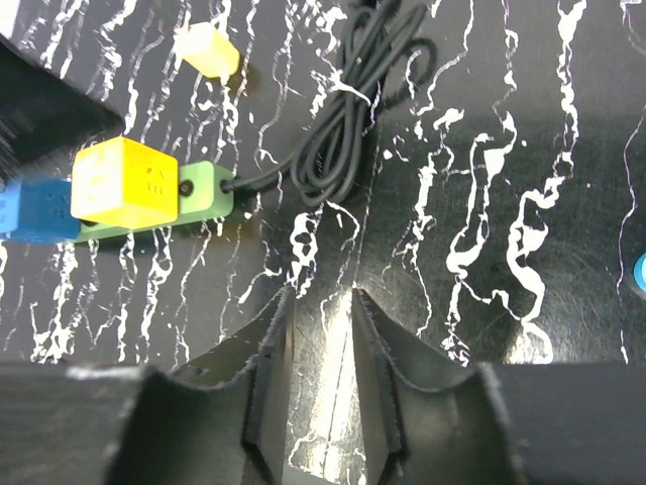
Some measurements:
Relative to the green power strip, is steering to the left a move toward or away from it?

toward

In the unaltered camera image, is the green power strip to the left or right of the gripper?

left

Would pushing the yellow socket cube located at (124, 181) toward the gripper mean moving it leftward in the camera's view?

no

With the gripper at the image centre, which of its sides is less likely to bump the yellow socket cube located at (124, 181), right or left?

right

